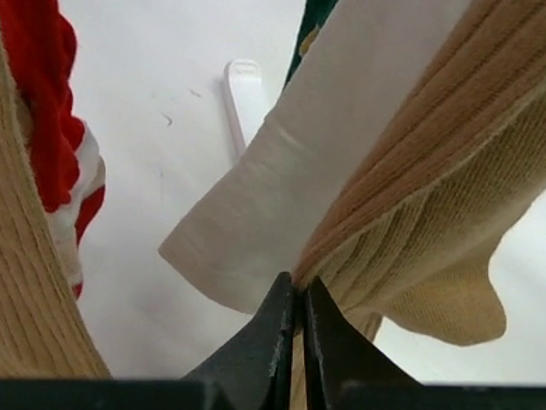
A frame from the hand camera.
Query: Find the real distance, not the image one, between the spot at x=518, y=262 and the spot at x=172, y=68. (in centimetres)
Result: Around 32.9 cm.
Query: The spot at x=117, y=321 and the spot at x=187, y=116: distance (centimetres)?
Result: Best guess: 19.0 cm.
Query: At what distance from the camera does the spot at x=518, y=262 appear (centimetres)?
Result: The camera is 41.8 cm from the spot at x=518, y=262.
